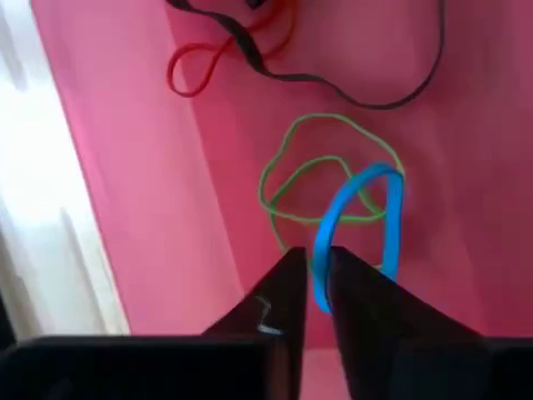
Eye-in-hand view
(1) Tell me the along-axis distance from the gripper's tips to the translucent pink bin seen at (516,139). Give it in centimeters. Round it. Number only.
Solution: 4
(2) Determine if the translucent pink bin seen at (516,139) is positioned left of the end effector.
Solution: No.
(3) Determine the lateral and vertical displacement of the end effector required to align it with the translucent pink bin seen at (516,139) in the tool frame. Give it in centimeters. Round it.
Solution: right by 8 / up by 3
